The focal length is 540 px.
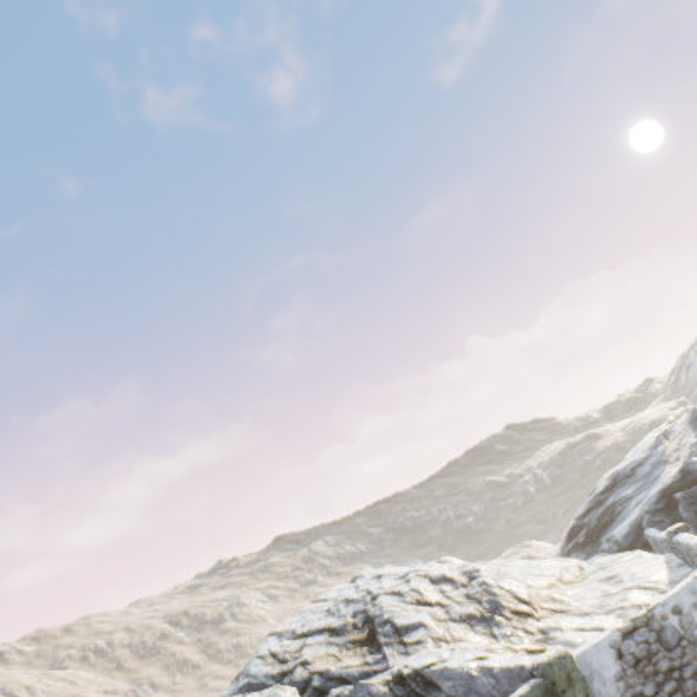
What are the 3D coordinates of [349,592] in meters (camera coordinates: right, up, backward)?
(0.13, -9.74, -23.31)

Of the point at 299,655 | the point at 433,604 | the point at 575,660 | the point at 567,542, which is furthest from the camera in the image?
the point at 567,542

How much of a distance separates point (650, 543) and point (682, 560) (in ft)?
17.8

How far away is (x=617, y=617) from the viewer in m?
16.5

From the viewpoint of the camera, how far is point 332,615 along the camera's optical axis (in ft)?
68.9

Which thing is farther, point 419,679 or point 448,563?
point 448,563

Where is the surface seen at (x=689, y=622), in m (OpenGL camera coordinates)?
(7.15, -5.61, -11.68)

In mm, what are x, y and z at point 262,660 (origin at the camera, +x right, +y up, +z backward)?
(-2677, -9786, -18607)

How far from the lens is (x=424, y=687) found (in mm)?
12975

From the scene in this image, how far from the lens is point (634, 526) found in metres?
25.3

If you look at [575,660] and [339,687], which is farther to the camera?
[339,687]

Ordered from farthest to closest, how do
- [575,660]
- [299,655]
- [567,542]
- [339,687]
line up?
1. [567,542]
2. [299,655]
3. [339,687]
4. [575,660]

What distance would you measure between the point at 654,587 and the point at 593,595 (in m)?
2.22

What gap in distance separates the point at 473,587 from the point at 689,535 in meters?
7.41

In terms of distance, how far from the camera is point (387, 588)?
22286 millimetres

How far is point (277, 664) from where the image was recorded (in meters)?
18.2

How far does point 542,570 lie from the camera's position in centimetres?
2576

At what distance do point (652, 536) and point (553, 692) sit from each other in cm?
1483

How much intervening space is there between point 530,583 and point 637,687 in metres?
10.7

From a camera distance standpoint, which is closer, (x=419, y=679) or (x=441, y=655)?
(x=419, y=679)

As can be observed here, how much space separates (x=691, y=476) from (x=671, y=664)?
45.9 feet

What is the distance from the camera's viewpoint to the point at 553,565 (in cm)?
2632

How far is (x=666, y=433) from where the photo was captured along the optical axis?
30.8 meters
